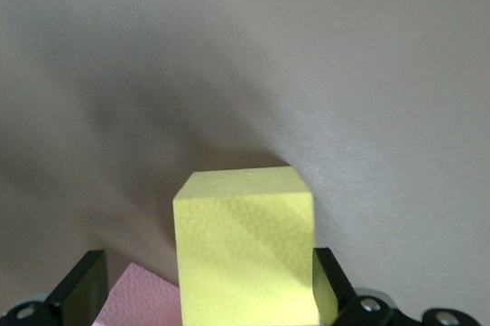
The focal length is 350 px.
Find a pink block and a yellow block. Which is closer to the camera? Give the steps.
Pink block: pixel (140, 312), depth ≈ 19.1 cm
Yellow block: pixel (245, 221), depth ≈ 14.6 cm
Compare the depths: 14.6 < 19.1
Closer: yellow block
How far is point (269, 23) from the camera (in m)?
0.208
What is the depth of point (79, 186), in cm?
21.4
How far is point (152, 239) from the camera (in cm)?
21.4
